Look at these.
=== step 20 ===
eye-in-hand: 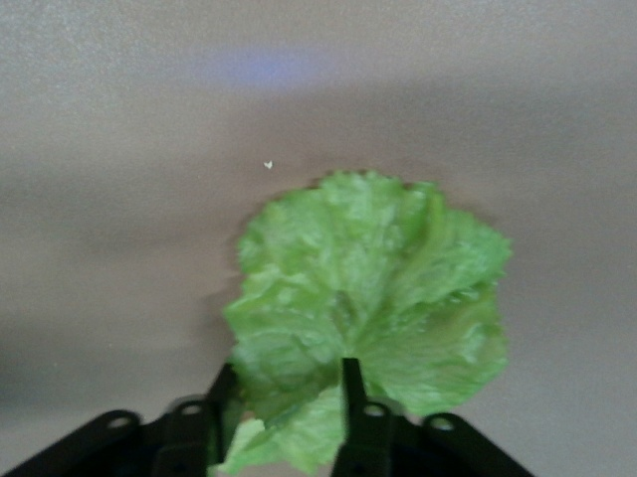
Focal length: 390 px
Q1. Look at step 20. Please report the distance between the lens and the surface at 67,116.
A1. The camera is 12.9 cm from the surface at 67,116.

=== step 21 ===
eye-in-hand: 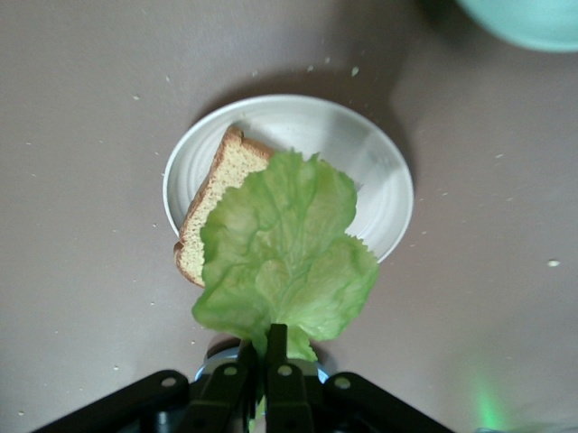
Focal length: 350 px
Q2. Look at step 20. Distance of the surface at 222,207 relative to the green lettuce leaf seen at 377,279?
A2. Around 6.4 cm, point to point.

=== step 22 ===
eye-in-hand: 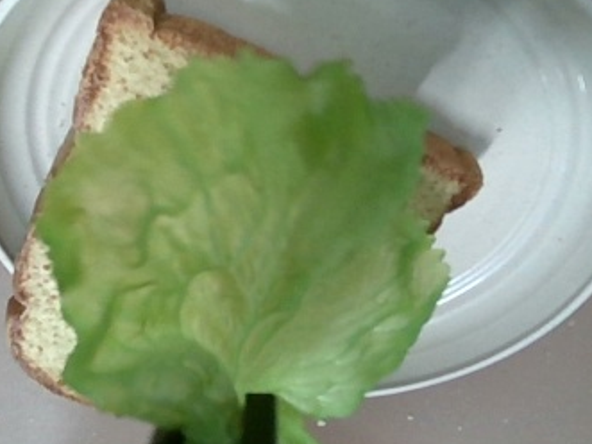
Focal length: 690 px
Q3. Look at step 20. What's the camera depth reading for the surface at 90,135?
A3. Somewhere near 13.2 cm.

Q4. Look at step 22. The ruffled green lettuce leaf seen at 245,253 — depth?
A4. The ruffled green lettuce leaf seen at 245,253 sits about 14.9 cm away.

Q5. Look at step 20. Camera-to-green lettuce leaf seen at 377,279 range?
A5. About 14.1 cm from the camera.

